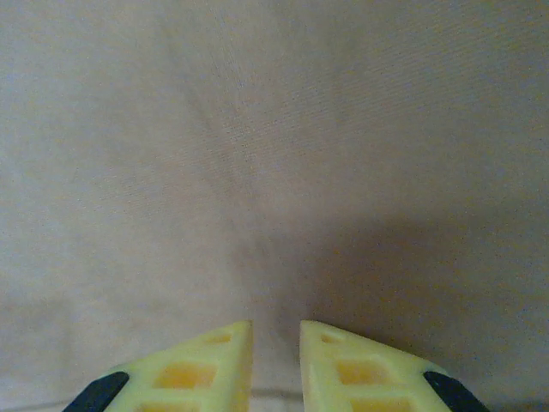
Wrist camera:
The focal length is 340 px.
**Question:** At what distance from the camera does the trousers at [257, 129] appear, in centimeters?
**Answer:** 8.7 cm.

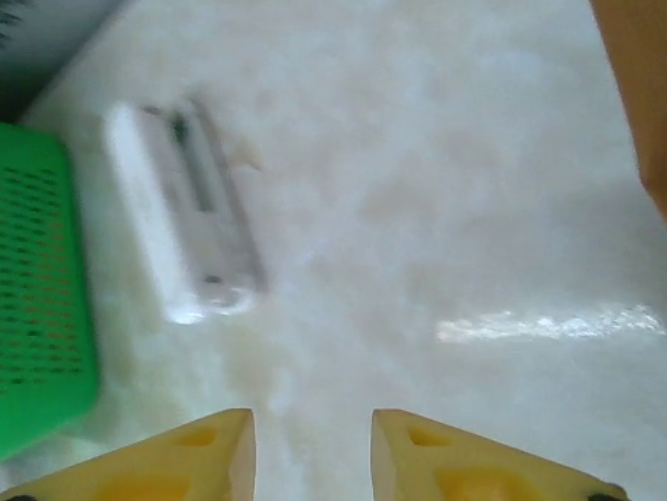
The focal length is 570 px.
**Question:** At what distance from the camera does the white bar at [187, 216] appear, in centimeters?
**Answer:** 23.9 cm.

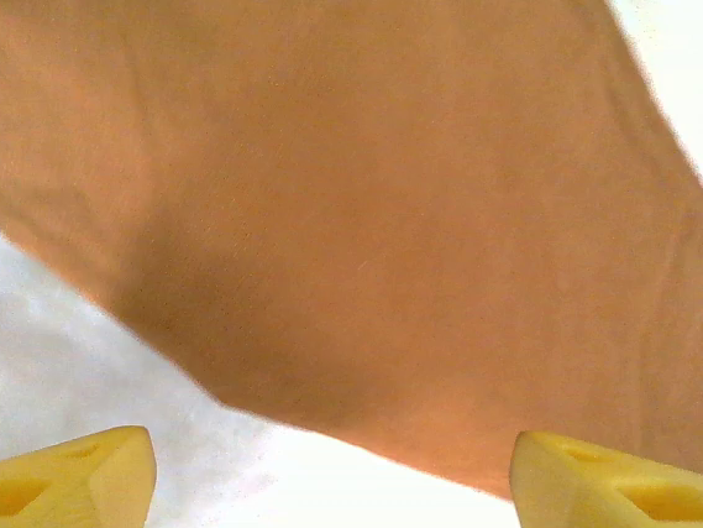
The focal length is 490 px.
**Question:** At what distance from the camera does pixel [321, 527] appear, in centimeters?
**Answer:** 18.8 cm.

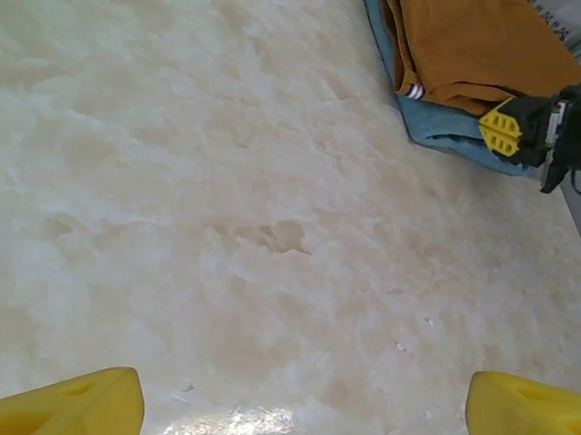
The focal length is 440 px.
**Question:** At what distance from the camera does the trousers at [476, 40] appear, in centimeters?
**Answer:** 57.5 cm.

